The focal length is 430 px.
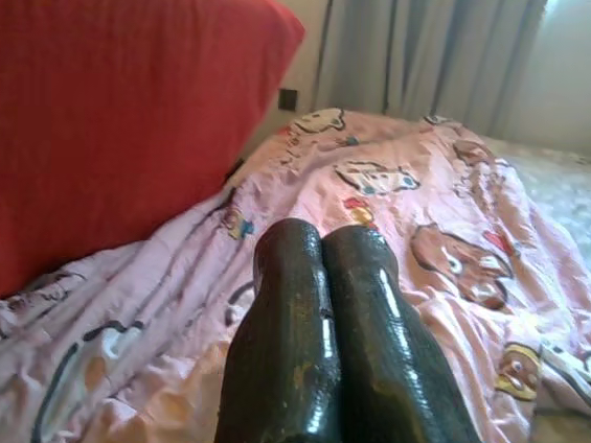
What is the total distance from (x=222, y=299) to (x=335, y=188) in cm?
43.5

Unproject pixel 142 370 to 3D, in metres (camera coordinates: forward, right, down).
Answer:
(0.445, -0.164, 0.160)

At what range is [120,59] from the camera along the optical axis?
1.260ft

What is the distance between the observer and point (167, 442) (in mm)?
356

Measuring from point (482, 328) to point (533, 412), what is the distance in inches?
4.45

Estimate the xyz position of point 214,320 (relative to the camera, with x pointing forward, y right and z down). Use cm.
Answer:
(52.6, -10.2, 12.4)

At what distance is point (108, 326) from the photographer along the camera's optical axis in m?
0.455

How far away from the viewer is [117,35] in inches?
14.37

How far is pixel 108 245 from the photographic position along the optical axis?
56.4 centimetres

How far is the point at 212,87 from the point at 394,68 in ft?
3.438

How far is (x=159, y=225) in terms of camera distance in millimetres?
658

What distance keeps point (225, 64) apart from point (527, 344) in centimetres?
51.6

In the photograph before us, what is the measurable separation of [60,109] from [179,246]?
11.79 inches

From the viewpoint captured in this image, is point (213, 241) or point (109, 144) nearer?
point (109, 144)

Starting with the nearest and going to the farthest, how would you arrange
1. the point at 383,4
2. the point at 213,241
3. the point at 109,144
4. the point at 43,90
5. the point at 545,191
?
the point at 43,90, the point at 109,144, the point at 213,241, the point at 545,191, the point at 383,4

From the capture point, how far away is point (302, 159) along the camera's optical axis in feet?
3.249

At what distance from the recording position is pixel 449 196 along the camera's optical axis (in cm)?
95.9

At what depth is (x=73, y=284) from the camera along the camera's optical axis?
1.571 ft

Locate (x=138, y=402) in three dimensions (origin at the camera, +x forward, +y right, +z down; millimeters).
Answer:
(400, -152, 176)

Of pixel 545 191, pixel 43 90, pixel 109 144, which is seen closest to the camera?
pixel 43 90

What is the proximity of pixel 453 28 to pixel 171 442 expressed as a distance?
142.3 cm

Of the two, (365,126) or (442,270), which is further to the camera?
(365,126)

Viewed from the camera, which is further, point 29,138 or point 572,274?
point 572,274
